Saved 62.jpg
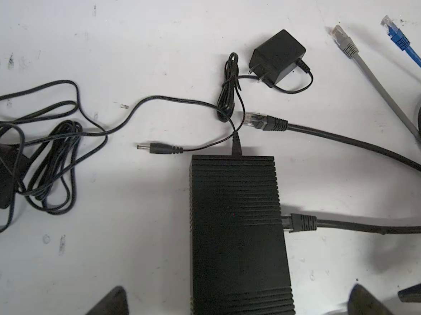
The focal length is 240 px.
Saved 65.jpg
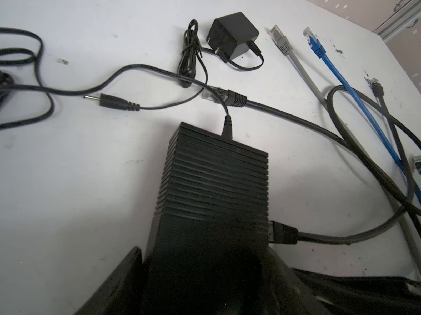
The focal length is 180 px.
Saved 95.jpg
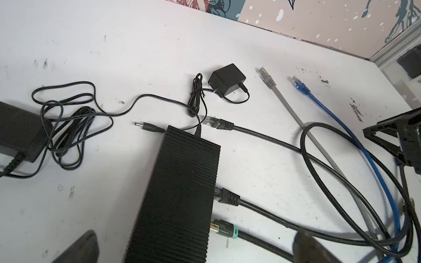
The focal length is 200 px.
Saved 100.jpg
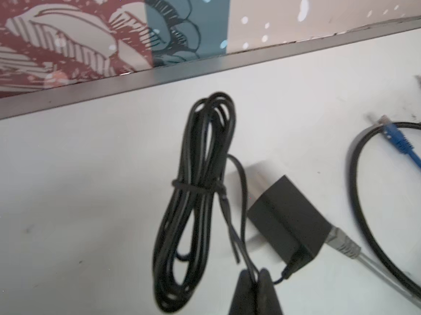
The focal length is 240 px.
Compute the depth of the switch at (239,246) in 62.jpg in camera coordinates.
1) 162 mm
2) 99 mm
1)
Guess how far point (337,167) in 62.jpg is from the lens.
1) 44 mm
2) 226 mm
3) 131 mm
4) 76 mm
2)
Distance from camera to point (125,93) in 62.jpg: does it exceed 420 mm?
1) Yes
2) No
2)
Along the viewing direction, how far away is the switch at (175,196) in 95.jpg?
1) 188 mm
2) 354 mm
1)
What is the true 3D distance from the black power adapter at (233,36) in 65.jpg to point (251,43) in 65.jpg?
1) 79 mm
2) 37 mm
2)
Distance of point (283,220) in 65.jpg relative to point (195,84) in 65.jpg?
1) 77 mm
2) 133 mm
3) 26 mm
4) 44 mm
2)
